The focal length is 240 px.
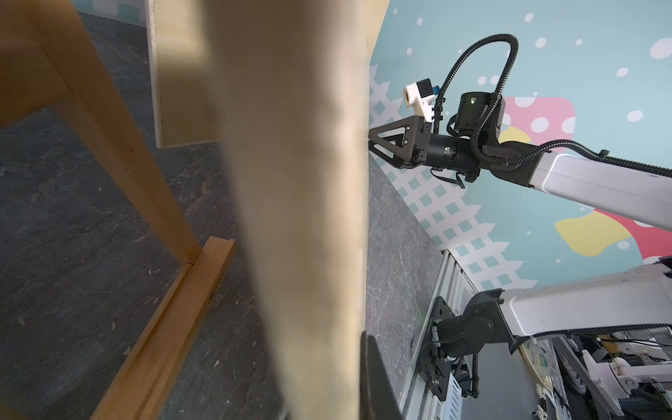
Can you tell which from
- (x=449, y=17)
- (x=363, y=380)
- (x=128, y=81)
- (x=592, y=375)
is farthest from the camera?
(x=592, y=375)

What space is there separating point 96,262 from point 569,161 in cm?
51.7

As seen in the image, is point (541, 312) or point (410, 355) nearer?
point (541, 312)

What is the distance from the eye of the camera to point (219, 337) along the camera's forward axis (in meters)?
0.239

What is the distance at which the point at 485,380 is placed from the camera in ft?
1.583

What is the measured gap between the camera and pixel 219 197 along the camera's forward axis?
0.304 metres

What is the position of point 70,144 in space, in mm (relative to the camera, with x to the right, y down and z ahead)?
(-264, -55, 230)

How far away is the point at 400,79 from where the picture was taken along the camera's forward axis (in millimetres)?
646

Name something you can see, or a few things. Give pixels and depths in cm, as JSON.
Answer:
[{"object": "easel leg", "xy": [109, 145], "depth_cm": 10.6}]

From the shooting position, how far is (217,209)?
11.68 inches

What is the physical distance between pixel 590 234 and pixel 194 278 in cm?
80.3

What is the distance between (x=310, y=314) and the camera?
6.0cm

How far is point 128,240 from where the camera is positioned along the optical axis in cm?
22.7

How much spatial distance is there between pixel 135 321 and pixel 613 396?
1.151 m

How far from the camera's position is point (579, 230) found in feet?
1.840

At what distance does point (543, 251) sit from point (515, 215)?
11.1cm

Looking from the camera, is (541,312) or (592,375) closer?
(541,312)

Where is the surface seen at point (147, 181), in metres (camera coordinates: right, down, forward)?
(-0.111, -0.012, 0.136)
